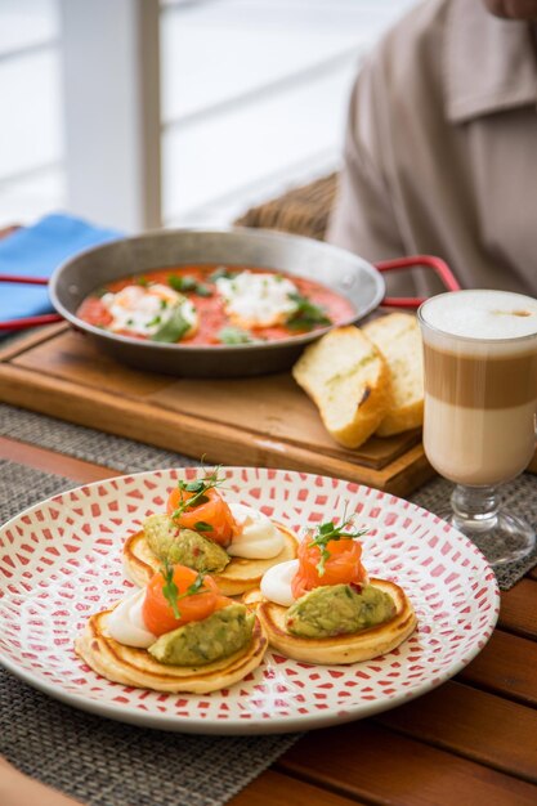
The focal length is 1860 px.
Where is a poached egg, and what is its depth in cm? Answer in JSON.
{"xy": [146, 308], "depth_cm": 128.1}
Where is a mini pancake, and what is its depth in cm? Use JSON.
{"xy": [160, 672], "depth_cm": 91.4}
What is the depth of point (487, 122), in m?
1.567
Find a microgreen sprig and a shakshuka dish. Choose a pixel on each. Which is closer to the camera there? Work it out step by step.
Microgreen sprig: at (331, 536), depth ≈ 96.0 cm
Shakshuka dish: at (214, 305), depth ≈ 132.0 cm
Depths: 96.0 < 132.0
Answer: microgreen sprig
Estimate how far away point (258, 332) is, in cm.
127.7
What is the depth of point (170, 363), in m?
1.236
